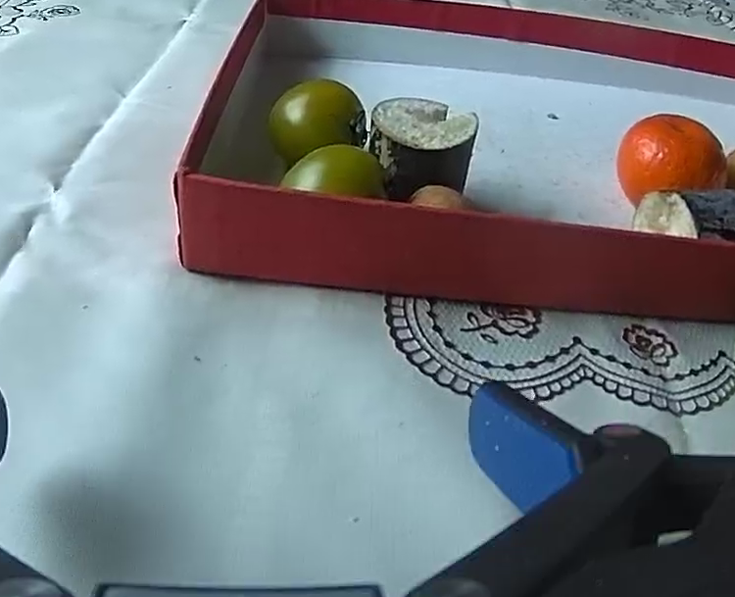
- estimated depth of the surface at (332, 409) (millimeters): 180
- viewer distance to the surface at (109, 426) (millimeters): 165
- the surface at (2, 472) camera range (millimeters): 148
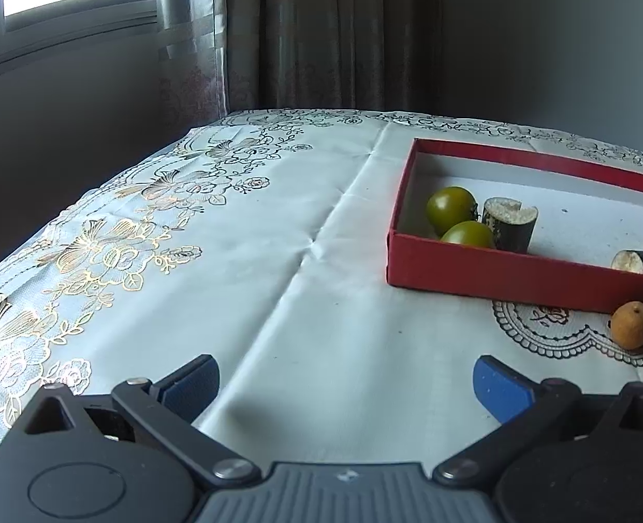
- estimated depth of the surface at (105, 5) (millimeters): 547
- viewer distance to the surface at (406, 249) (millimeters): 196
- the surface at (419, 273) camera range (millimeters): 203
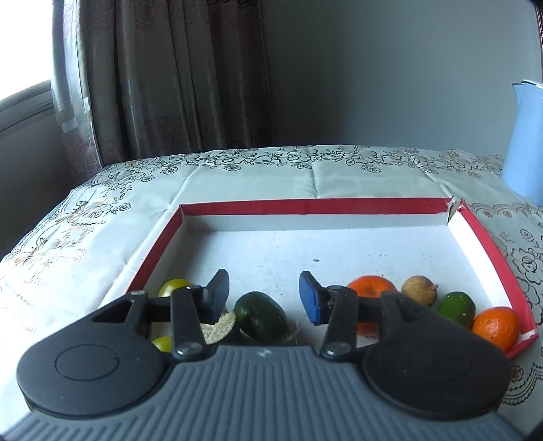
- estimated depth of the surface at (383, 24) (millimeters): 691
- viewer distance to the surface at (69, 270) (millimeters): 226
- the surface at (274, 283) camera range (millimeters): 203
